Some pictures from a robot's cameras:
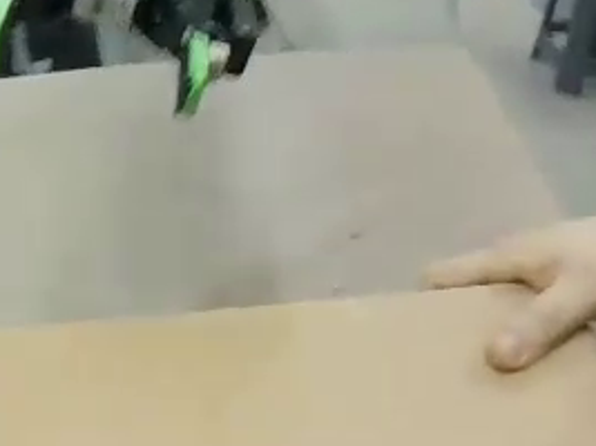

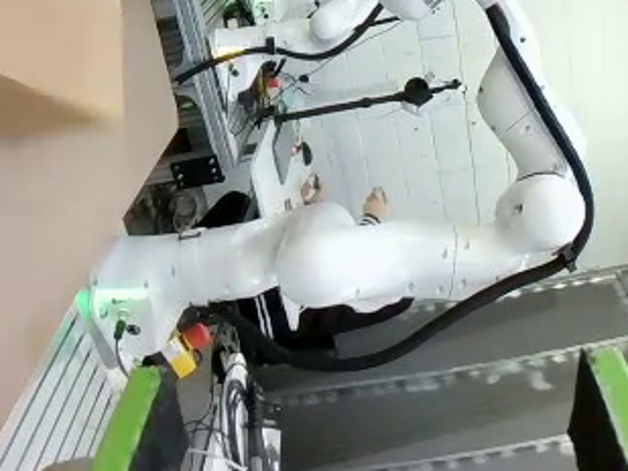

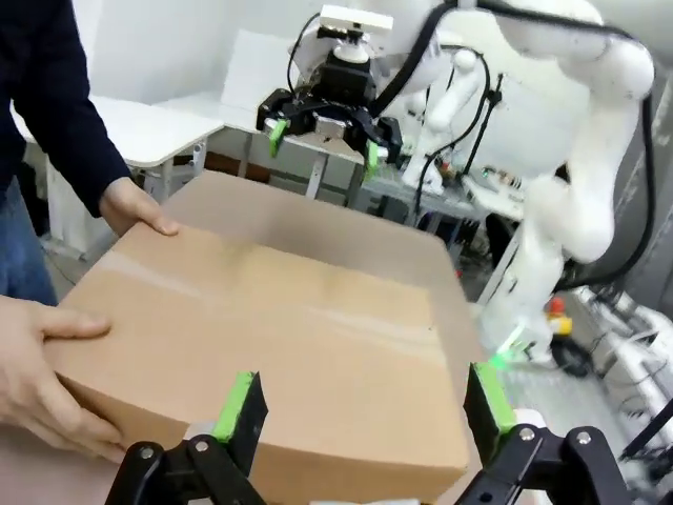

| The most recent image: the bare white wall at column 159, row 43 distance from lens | 167.9 cm. |
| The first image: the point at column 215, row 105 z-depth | 74.2 cm. |
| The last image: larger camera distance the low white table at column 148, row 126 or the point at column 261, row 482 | The low white table at column 148, row 126. |
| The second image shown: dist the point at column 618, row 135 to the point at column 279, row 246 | 309.6 cm. |
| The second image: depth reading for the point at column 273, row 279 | 105.5 cm. |
